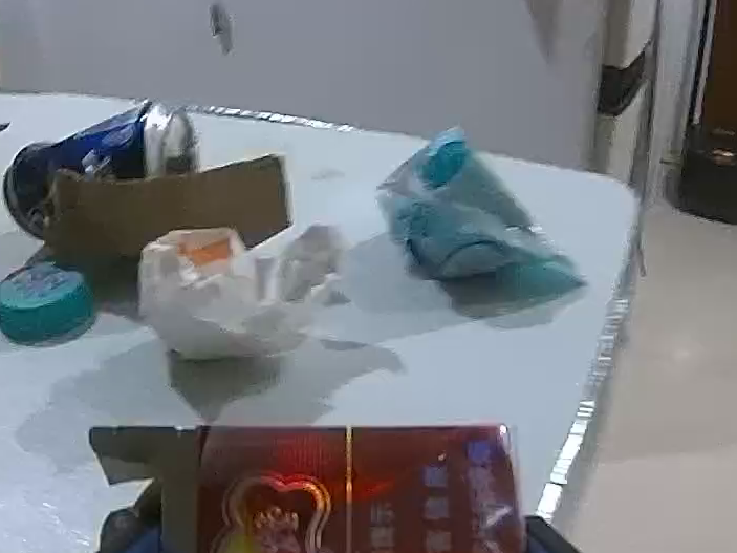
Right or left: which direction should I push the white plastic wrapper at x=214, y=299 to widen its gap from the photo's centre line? left
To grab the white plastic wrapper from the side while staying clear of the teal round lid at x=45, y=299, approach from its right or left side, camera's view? right
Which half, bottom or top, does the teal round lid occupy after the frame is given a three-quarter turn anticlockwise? top
